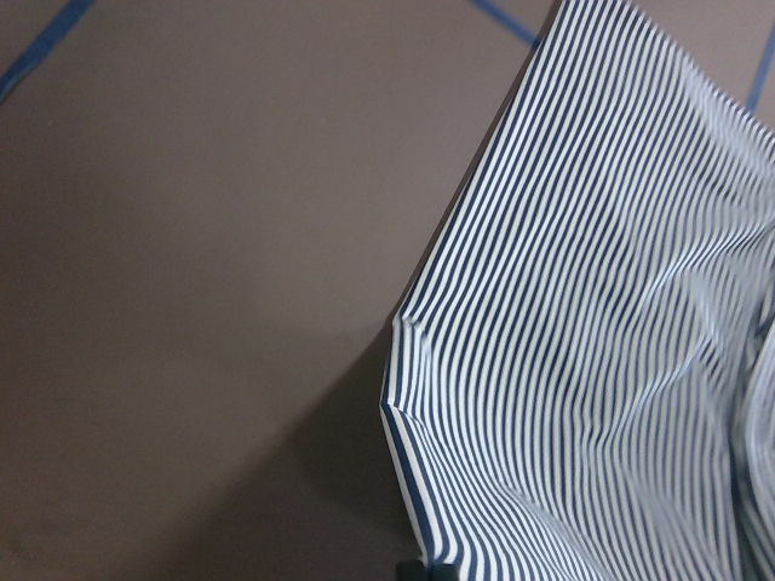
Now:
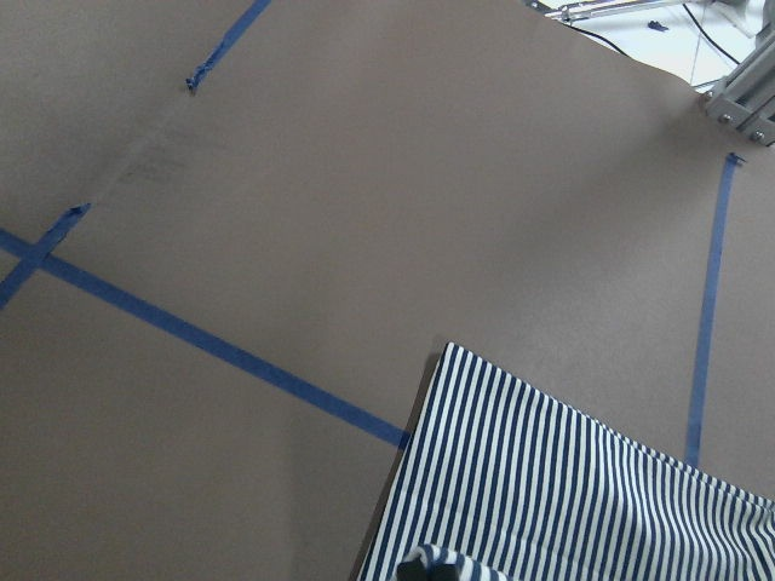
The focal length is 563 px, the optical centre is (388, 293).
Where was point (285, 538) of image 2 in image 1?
[451, 89]
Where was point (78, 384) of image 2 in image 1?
out of view
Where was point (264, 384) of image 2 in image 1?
out of view
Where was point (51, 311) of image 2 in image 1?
out of view
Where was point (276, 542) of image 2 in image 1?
[445, 91]
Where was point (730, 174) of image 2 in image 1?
out of view
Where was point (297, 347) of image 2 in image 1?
out of view
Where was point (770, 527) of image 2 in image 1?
out of view
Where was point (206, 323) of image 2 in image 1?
out of view
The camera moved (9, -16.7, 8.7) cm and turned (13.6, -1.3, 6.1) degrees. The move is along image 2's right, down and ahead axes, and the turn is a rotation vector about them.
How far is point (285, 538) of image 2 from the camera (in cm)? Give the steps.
Same point in image 1: (451, 89)
Lens distortion: small
Corrected for the turn = (451, 89) rotated by (-13.6, 1.3, -6.1) degrees = (446, 224)
Disparity in y = 224 - 538 = -314 px
Pixels from centre = 224 - 293 = -69 px
Depth = (focal length * move down - pixels from centre * move ahead) / disparity = (563 * (-16.7) - (-69) * 8.7) / (-314) = (-9402.1 - (-600.3)) / (-314) = -8801.8 / (-314) = 28.0 cm
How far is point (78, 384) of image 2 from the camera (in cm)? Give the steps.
Same point in image 1: out of view, so can't triangulate
Depth ~ 29.1 cm
